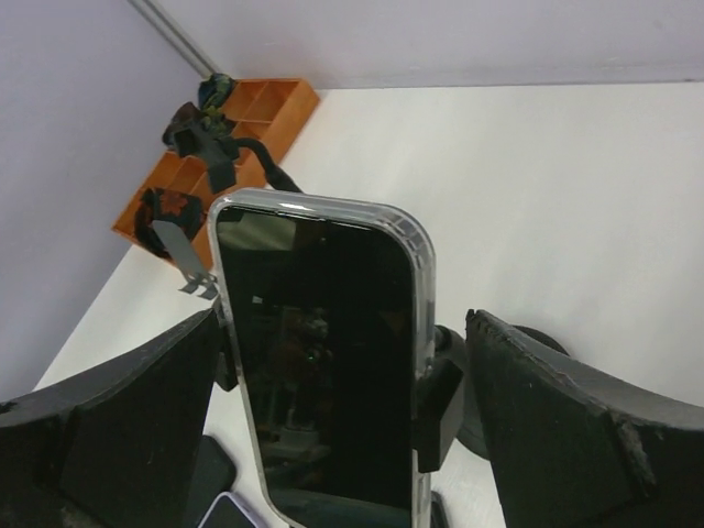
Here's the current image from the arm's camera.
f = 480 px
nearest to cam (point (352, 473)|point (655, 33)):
point (352, 473)
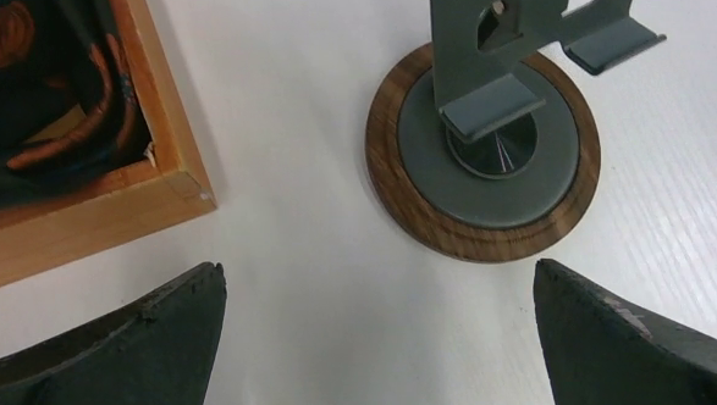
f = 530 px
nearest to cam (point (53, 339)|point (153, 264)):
point (53, 339)
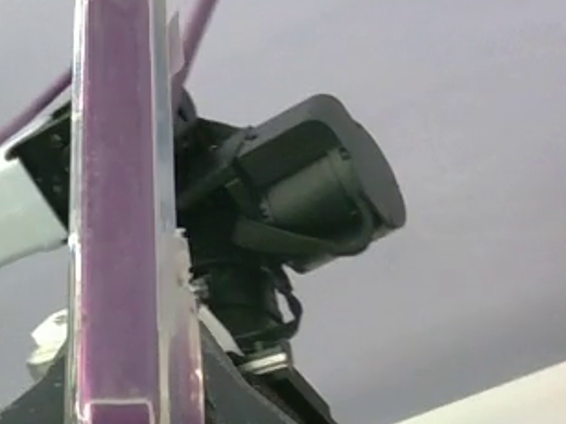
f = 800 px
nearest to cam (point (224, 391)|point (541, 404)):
point (224, 391)
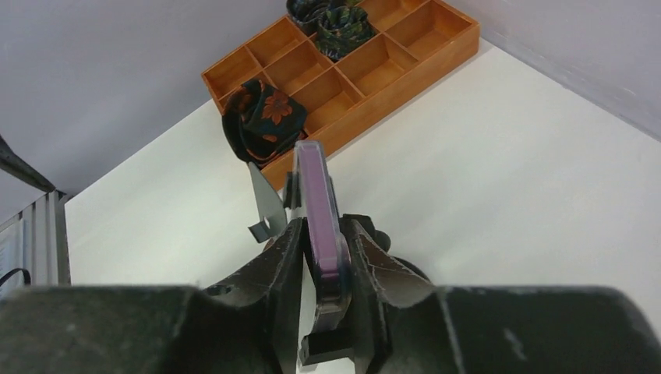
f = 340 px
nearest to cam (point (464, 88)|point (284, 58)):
point (464, 88)
